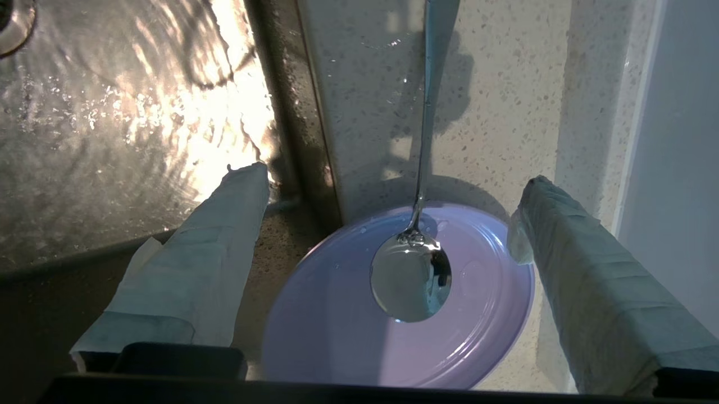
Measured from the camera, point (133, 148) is 0.39 meters away.
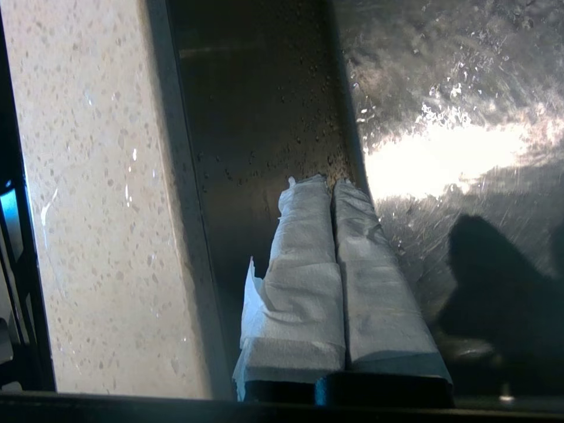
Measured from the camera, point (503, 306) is 0.29 meters away.
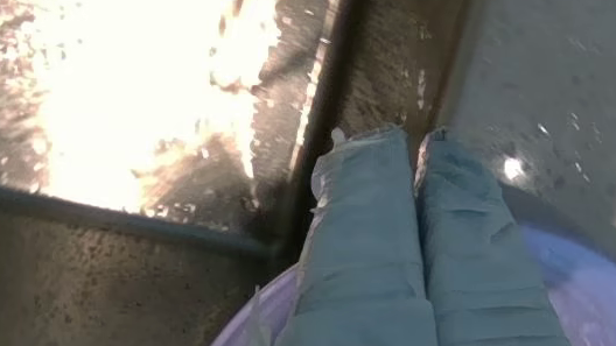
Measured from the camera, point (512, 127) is 0.27 meters away.
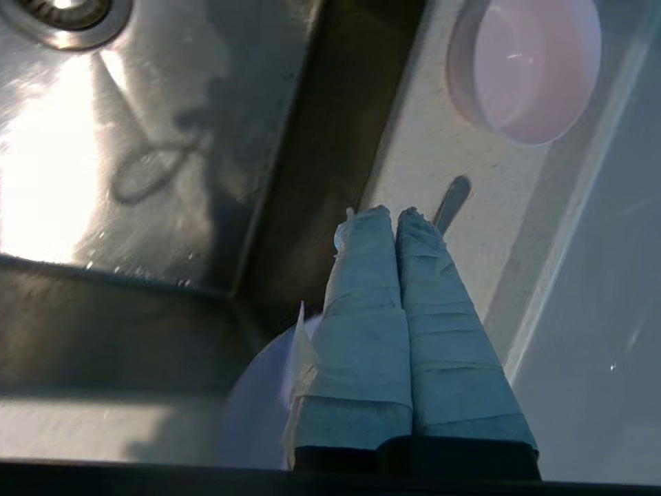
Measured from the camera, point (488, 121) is 0.34 meters away.
